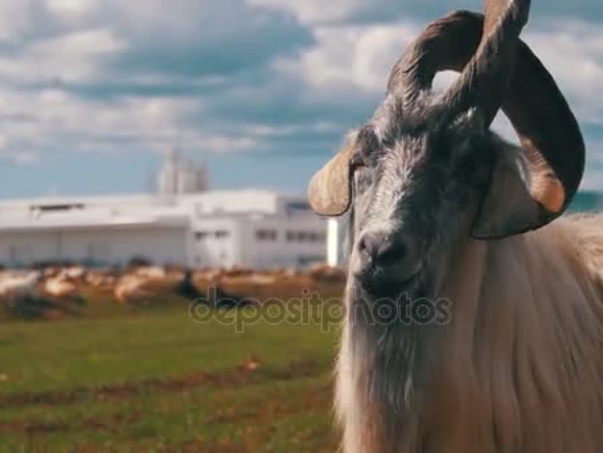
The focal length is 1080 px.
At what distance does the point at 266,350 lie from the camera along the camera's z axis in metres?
28.2

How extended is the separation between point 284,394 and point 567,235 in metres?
12.8

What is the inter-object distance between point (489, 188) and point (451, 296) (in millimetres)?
586

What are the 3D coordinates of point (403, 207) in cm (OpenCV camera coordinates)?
(49, -9, 519)

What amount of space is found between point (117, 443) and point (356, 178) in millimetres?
8597

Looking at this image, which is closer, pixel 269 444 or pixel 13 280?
pixel 269 444

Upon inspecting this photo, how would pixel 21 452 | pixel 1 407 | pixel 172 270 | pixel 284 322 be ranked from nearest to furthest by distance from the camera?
pixel 21 452, pixel 1 407, pixel 284 322, pixel 172 270

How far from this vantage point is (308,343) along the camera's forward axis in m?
30.5

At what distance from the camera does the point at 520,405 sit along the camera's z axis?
5.36m

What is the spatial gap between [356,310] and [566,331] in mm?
1187

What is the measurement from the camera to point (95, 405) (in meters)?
17.1

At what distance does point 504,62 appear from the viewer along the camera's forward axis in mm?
5475

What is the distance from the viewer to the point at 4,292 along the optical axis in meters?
43.0

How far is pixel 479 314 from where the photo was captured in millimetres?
5446

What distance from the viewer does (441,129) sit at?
17.7ft

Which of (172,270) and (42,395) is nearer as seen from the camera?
(42,395)

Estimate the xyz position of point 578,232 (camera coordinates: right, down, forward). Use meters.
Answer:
(1.67, 0.04, 6.47)

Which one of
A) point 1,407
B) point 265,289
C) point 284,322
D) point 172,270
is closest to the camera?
point 1,407

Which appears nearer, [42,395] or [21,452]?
[21,452]

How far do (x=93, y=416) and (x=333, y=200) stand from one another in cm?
1086

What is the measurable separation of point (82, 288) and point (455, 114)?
47166 mm

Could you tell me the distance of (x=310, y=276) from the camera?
62313mm

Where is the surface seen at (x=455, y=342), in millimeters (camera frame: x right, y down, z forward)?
(753, 565, 5265)
